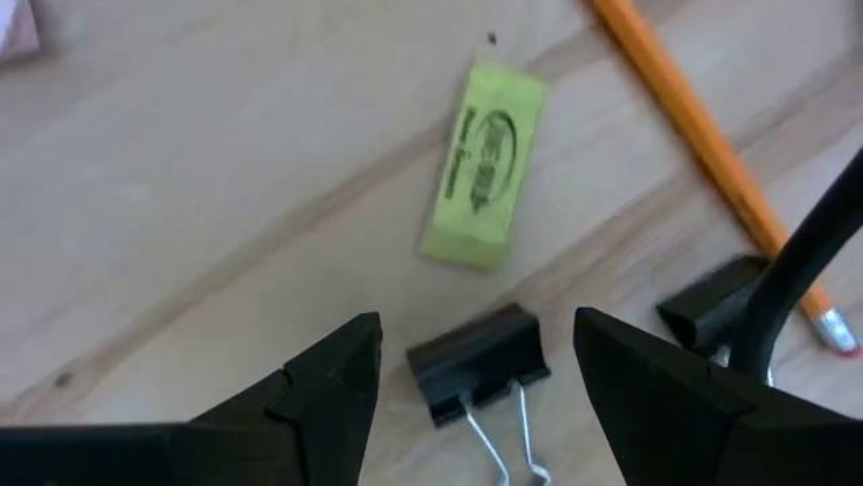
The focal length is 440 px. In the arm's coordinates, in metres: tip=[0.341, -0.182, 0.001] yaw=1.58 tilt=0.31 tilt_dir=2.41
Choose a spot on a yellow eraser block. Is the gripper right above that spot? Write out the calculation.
Yellow eraser block: at (482, 164)
Going straight down, the gripper lands at: (475, 324)
Error right in the image: about 0.002 m
Error up in the image: about 0.040 m
Image right, in the arm's axes = (cos(yaw), sin(yaw)) = (cos(1.58), sin(1.58)) = (-0.009, 1.000)
Image up, in the arm's axes = (-sin(yaw), cos(yaw)) = (-1.000, -0.009)
Move = error right * image right + error up * image up = 0.002 * (-0.009, 1.000) + 0.040 * (-1.000, -0.009) = (-0.040, 0.002) m
New position = tip + move = (0.341, -0.182) + (-0.040, 0.002) = (0.301, -0.180) m
Length of the move = sqrt((-0.040)^2 + 0.002^2) = 0.040 m
Lined up (within 0.02 m)? 0.040 >= 0.02, so no
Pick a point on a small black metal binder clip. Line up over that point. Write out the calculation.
Small black metal binder clip: at (480, 365)
Going straight down, the gripper lands at: (475, 324)
Error right in the image: about 0.001 m
Error up in the image: about -0.009 m
Image right, in the arm's axes = (cos(yaw), sin(yaw)) = (cos(1.58), sin(1.58)) = (-0.009, 1.000)
Image up, in the arm's axes = (-sin(yaw), cos(yaw)) = (-1.000, -0.009)
Move = error right * image right + error up * image up = 0.001 * (-0.009, 1.000) + (-0.009) * (-1.000, -0.009) = (0.009, 0.001) m
New position = tip + move = (0.341, -0.182) + (0.009, 0.001) = (0.350, -0.181) m
Length of the move = sqrt(0.009^2 + 0.001^2) = 0.009 m
Lined up before the move (within 0.02 m)? 0.009 < 0.02, so yes
